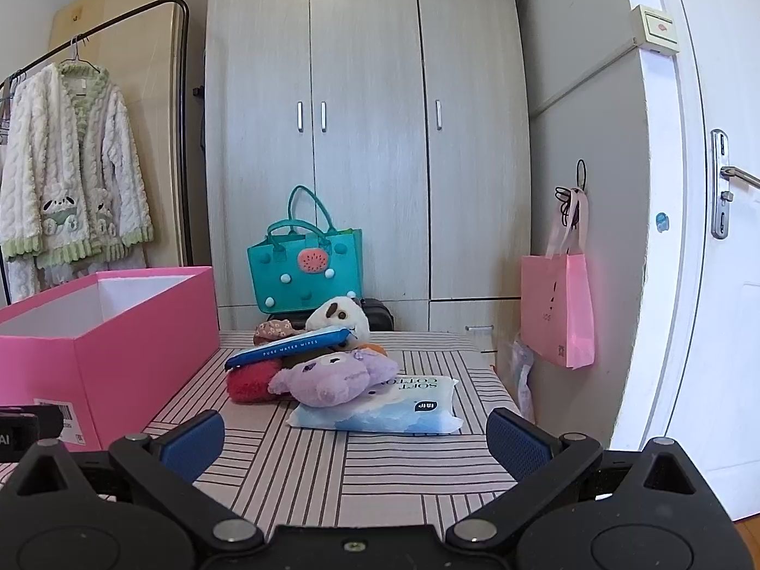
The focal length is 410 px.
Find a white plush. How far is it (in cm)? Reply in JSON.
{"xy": [341, 311], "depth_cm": 46.5}
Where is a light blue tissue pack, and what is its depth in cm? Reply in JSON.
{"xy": [411, 402], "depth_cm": 33.6}
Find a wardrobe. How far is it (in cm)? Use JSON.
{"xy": [371, 82], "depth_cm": 111.1}
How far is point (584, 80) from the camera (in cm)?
75.9
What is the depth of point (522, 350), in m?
1.238
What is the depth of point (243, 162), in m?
1.186
